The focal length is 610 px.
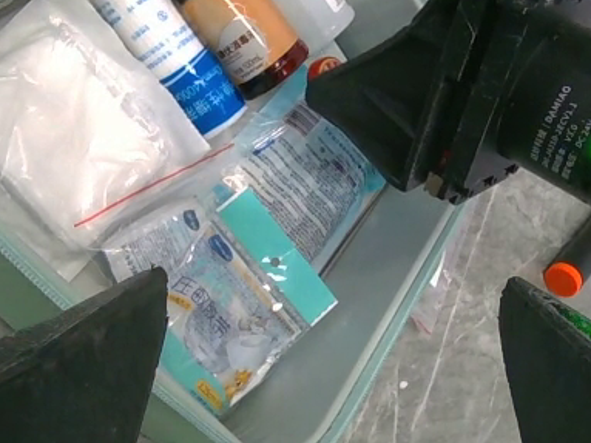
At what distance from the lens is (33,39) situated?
0.870ft

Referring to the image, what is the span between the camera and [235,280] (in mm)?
296

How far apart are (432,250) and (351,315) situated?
0.056 metres

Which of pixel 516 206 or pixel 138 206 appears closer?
pixel 138 206

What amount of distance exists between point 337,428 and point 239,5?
20.6 centimetres

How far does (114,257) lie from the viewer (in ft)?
0.900

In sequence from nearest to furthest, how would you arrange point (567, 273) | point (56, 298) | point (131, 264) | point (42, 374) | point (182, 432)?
1. point (42, 374)
2. point (56, 298)
3. point (182, 432)
4. point (131, 264)
5. point (567, 273)

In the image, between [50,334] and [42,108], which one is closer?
[50,334]

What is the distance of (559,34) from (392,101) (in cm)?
7.3

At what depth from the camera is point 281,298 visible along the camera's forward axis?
12.14 inches

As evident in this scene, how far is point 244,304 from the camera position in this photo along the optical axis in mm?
296

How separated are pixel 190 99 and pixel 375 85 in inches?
3.71

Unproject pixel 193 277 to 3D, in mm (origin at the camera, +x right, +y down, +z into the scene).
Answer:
(-46, 26, 286)

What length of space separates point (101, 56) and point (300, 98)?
11.7 centimetres

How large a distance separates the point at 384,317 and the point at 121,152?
0.145 metres

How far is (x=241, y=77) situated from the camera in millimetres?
314

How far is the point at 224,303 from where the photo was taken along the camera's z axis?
0.949 ft

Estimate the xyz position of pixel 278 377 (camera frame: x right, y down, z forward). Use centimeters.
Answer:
(-0.8, 8.0, 31.5)

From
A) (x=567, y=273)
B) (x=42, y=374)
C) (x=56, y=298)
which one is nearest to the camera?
(x=42, y=374)

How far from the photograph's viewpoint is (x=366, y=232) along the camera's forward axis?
14.78 inches

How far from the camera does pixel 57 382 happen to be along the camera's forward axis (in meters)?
0.100

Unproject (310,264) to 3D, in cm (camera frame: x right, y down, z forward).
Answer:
(0.9, 2.5, 34.7)

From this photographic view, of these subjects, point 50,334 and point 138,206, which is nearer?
point 50,334
